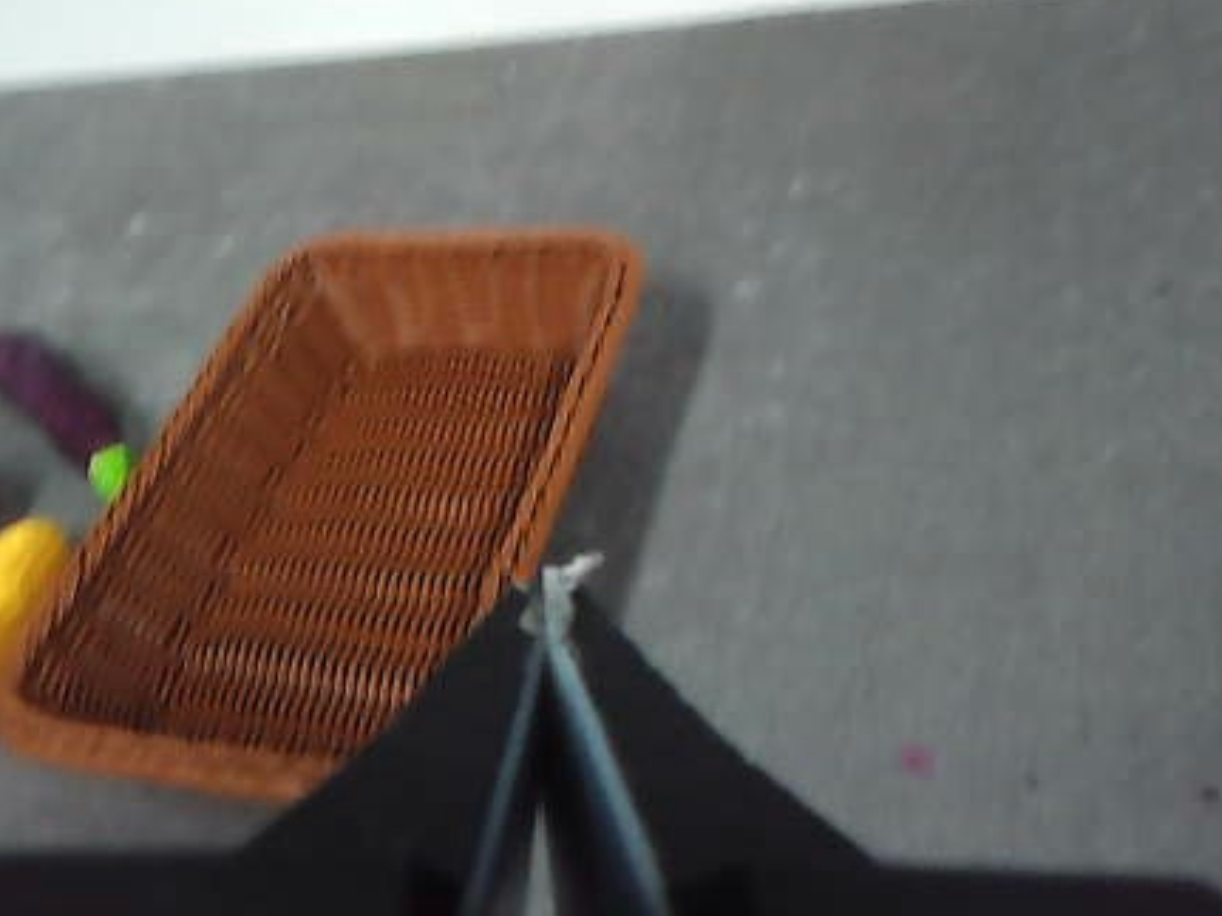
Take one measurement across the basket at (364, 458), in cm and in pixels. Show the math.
True size: about 27.7 cm
Opposite edges: (159, 778), (529, 230)
Apparent size = sqrt((529 - 159)^2 + (778 - 230)^2) = 661 px
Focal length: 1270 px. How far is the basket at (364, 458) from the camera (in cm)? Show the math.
Depth = focal length * true size / apparent size = 1270 * 27.7 / 661 = 53.2 cm
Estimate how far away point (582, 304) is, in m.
0.589
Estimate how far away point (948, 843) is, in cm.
41.0
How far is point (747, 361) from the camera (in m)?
0.585
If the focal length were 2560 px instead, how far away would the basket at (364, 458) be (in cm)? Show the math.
Depth = focal length * true size / apparent size = 2560 * 27.7 / 661 = 107.3 cm
